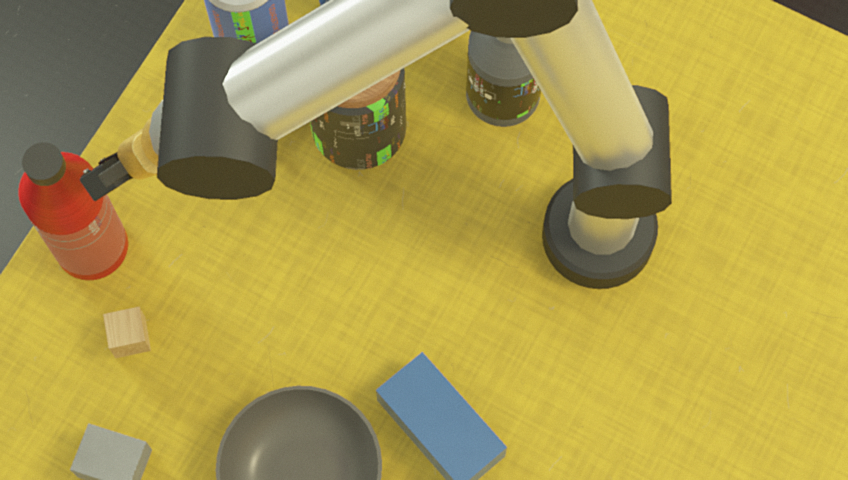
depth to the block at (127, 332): 1.32 metres.
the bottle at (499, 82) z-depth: 1.33 metres.
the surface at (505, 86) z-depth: 1.34 metres.
